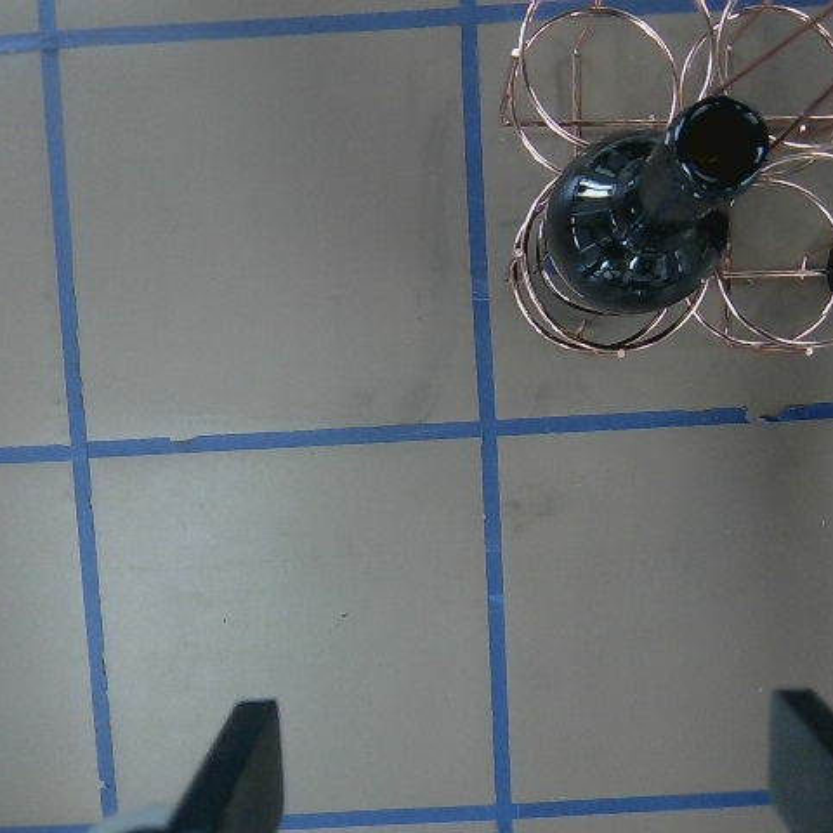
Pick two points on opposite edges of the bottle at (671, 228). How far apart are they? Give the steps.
Physical span ≈ 6.4 cm
Edges: (632, 132), (696, 288)
Apparent span = √((696 - 632)² + (288 - 132)²) = 169 px
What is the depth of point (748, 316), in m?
0.473
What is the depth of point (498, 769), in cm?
49.4
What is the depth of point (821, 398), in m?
0.476
